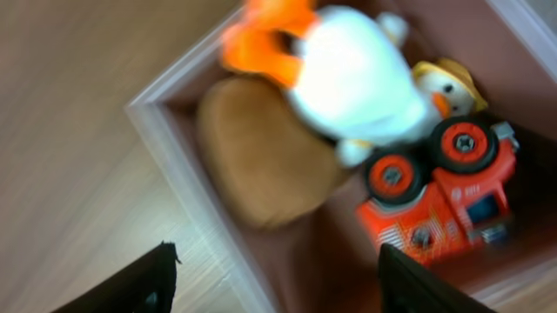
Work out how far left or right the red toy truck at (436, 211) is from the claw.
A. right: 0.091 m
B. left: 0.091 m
A

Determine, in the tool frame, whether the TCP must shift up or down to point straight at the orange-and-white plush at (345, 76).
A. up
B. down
A

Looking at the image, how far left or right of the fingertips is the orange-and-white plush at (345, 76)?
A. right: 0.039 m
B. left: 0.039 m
A

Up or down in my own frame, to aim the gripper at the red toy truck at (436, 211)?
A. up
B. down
B

